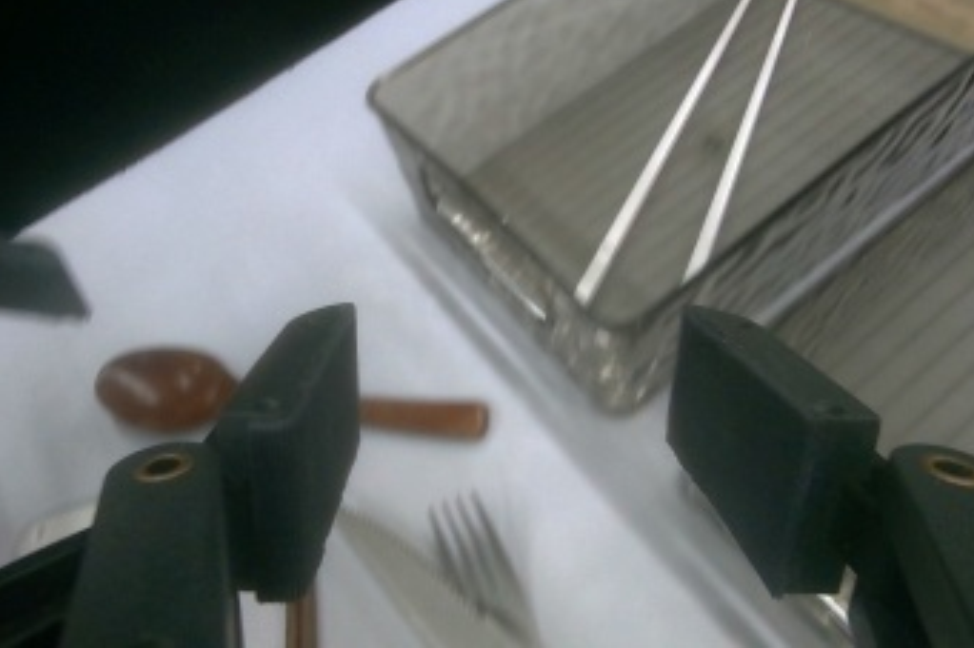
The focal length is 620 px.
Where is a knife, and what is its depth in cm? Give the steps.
Pixel: (444, 620)
Edges: (401, 611), (437, 571)
Apparent size = sqrt((437 - 401)^2 + (611 - 571)^2) = 54 px
True size ≈ 1.8 cm
Distance = focal length * true size / apparent size = 620 * 1.8 / 54 = 20.7 cm
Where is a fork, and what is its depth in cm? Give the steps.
Pixel: (475, 558)
Edges: (457, 587), (509, 564)
Apparent size = sqrt((509 - 457)^2 + (587 - 564)^2) = 57 px
True size ≈ 2.0 cm
Distance = focal length * true size / apparent size = 620 * 2.0 / 57 = 21.8 cm
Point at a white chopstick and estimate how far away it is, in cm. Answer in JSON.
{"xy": [612, 241], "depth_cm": 27.8}
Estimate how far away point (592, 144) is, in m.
0.31
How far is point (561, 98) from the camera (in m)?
0.33
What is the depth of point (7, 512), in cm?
27.9
